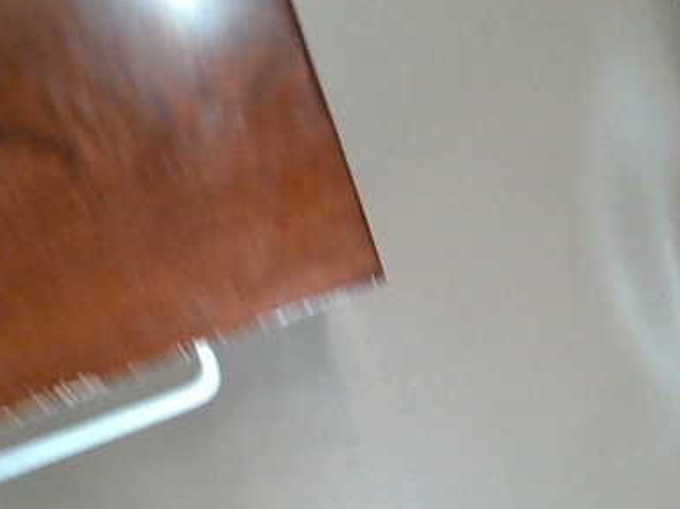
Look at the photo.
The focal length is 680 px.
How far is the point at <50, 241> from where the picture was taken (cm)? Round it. 29
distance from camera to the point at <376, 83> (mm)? 538
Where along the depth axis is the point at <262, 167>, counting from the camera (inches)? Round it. 12
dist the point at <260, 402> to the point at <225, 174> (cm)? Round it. 27
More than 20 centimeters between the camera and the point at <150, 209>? Yes
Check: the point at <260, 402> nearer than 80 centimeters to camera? Yes
